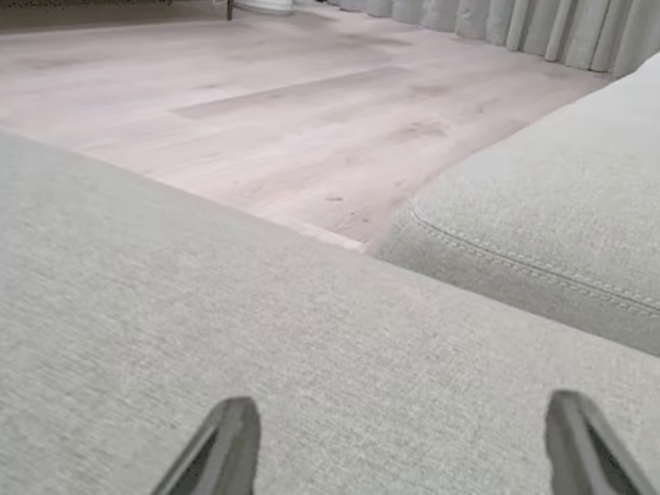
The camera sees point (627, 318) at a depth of 17 in.
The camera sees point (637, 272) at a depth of 17 in.
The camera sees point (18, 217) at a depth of 12 in.
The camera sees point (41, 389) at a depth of 8 in.
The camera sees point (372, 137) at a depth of 74 in.
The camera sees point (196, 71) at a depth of 88 in.
